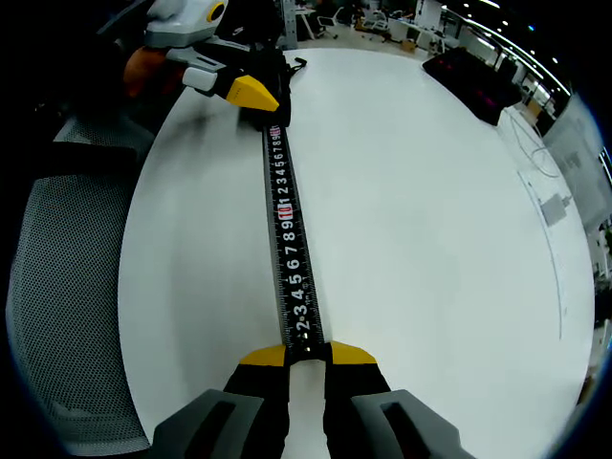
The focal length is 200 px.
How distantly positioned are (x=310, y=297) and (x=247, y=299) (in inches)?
1.94

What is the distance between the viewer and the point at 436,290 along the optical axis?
129mm

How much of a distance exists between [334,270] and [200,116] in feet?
0.94

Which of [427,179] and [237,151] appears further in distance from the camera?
[237,151]

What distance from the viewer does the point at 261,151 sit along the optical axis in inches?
7.21

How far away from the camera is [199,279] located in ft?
0.46

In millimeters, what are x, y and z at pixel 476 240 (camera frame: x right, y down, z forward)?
(156, -3, 140)

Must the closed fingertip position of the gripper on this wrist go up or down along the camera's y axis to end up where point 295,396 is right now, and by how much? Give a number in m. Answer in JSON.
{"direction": "down", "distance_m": 0.042}

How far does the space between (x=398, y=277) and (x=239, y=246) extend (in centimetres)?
12.0

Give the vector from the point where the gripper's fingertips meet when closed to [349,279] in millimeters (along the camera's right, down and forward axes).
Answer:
(24, -37, 10)

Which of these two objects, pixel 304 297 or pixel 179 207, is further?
pixel 179 207

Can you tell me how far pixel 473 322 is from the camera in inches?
4.61

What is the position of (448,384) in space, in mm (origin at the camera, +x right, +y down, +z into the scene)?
(111, 112, 102)

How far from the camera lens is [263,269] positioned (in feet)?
0.46

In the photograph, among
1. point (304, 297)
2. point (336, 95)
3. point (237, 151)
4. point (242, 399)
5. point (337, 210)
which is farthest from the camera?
point (336, 95)

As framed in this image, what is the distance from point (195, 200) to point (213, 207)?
26mm

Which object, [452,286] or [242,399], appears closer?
[242,399]

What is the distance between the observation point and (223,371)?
0.12 m

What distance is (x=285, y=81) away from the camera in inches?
6.56

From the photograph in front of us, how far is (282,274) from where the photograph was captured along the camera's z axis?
0.12 m

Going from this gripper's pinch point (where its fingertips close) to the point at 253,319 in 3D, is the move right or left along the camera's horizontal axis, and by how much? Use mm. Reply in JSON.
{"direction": "left", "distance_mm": 41}

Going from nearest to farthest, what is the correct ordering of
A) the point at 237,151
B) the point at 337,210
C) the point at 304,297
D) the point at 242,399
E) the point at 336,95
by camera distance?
the point at 242,399 → the point at 304,297 → the point at 337,210 → the point at 237,151 → the point at 336,95

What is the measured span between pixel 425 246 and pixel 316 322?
0.336 ft

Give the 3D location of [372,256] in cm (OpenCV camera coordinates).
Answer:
(4.6, 0.9, 14.0)

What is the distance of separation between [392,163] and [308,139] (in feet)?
0.28

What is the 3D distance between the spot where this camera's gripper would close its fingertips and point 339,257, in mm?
57

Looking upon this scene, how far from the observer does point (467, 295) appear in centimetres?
12.5
